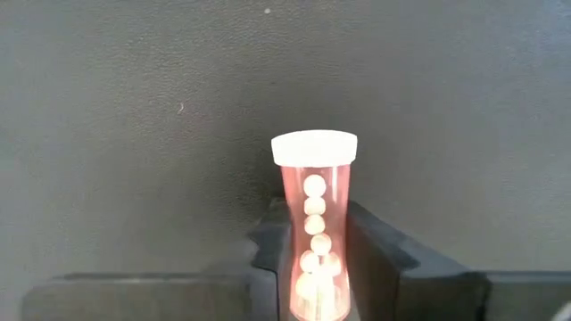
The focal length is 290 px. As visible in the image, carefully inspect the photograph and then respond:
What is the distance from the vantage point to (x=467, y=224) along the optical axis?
120 millimetres

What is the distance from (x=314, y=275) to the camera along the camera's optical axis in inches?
3.57

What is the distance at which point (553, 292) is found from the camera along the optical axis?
34mm

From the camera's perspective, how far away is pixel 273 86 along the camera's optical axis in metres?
0.098

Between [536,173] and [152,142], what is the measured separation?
0.151m

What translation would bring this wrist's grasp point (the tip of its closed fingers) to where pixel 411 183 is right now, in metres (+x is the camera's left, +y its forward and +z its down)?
(-0.038, 0.003, -0.011)

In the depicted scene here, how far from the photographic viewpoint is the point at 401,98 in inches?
4.12

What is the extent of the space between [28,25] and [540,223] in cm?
20.2

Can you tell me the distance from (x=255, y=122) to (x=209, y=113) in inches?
0.62

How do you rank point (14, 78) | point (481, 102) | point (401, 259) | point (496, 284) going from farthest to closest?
point (481, 102), point (14, 78), point (401, 259), point (496, 284)

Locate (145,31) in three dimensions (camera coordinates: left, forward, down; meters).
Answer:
(0.044, 0.089, -0.041)

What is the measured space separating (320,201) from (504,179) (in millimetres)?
85

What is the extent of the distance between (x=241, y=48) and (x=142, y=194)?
0.060 m

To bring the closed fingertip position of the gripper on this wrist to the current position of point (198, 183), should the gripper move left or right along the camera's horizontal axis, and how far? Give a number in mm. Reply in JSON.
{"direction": "left", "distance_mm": 41}

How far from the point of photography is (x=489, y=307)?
0.035 metres

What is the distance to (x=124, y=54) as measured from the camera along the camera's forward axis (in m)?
0.090

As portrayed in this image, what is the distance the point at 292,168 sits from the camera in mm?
87

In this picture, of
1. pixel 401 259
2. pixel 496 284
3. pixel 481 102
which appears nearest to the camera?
pixel 496 284

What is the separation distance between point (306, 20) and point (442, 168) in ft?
0.247

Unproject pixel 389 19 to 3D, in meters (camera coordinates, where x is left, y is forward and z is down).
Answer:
(-0.035, 0.098, -0.050)

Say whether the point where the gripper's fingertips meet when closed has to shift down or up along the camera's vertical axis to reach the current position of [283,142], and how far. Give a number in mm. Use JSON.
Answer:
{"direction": "up", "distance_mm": 26}

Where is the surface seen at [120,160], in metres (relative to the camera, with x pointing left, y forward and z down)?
(0.056, 0.096, -0.001)

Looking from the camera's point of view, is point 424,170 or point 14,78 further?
point 424,170

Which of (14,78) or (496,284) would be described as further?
(14,78)

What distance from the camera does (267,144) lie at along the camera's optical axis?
0.102m

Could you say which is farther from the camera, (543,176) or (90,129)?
(543,176)

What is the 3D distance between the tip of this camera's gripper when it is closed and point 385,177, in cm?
3.0
